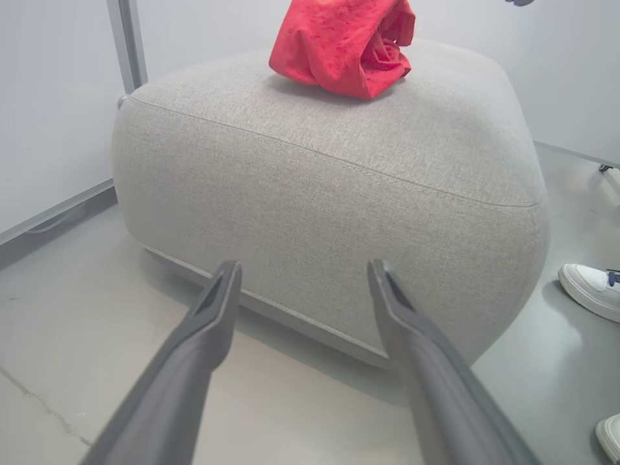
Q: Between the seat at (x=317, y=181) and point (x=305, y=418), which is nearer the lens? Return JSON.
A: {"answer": "seat at (x=317, y=181)"}
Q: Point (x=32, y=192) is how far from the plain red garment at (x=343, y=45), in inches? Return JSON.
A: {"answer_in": 23.2}
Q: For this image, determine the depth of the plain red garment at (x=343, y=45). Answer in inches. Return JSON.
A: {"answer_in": 12.4}
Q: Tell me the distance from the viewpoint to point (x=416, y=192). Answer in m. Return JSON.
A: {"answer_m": 0.282}
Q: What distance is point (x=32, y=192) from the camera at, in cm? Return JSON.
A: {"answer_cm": 54.8}
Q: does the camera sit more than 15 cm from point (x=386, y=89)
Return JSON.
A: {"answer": true}
